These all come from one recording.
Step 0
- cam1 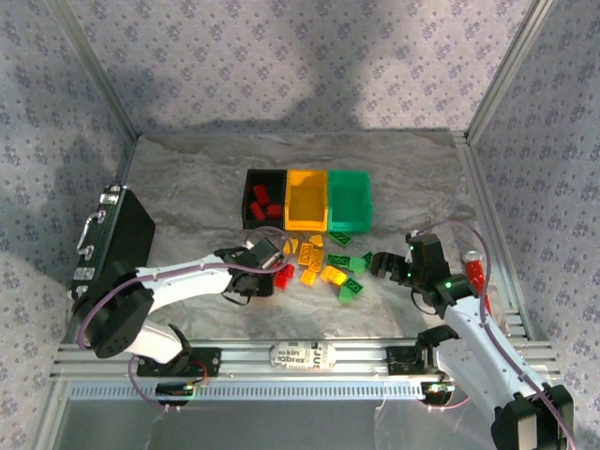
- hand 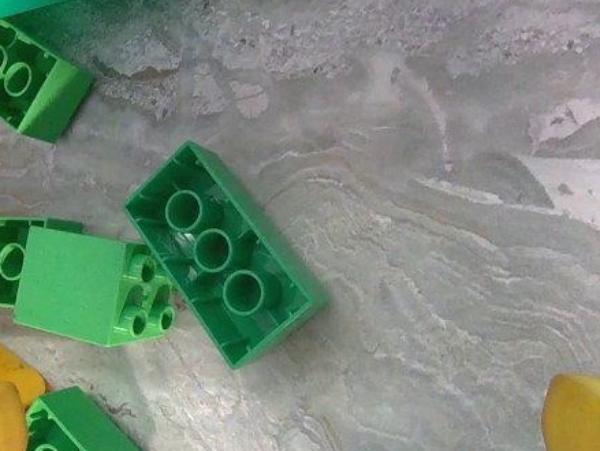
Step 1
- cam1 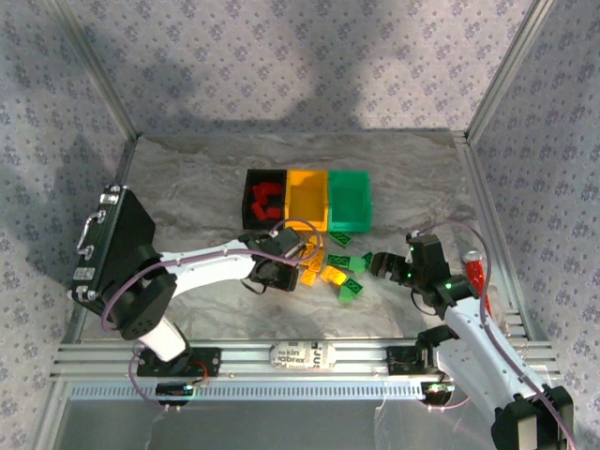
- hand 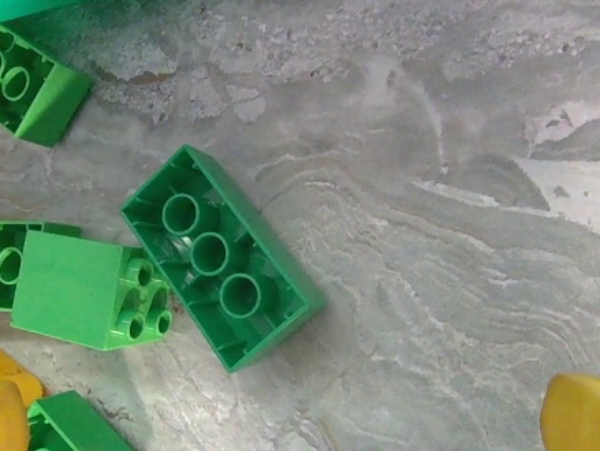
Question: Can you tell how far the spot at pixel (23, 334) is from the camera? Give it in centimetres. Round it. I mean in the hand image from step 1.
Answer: That's 21 centimetres.

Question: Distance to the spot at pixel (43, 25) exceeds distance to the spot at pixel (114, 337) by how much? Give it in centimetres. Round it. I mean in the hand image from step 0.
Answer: 6 centimetres.

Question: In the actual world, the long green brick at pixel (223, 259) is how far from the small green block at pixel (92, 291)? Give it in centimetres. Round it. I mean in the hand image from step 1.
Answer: 4 centimetres

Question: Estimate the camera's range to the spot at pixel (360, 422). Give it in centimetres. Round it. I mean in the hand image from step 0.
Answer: That's 16 centimetres.

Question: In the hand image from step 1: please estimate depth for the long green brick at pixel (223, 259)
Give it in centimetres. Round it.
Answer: Roughly 17 centimetres.

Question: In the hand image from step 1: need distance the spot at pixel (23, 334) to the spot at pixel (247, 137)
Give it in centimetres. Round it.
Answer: Looks like 12 centimetres.

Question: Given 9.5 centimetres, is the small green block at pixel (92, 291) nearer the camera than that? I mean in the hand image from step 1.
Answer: nope

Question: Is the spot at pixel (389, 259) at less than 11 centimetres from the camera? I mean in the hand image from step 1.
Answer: nope

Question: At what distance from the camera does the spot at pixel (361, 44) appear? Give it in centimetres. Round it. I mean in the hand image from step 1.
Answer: 18 centimetres from the camera.

